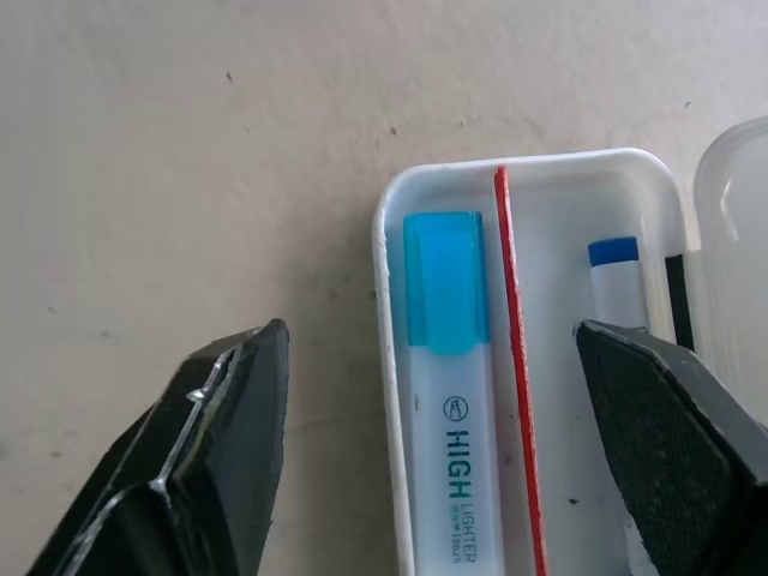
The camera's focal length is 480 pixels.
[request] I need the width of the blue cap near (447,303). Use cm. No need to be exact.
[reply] 2 cm
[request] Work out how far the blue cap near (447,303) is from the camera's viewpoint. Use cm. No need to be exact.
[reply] 13 cm
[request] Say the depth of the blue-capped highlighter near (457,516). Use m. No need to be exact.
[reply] 0.13 m
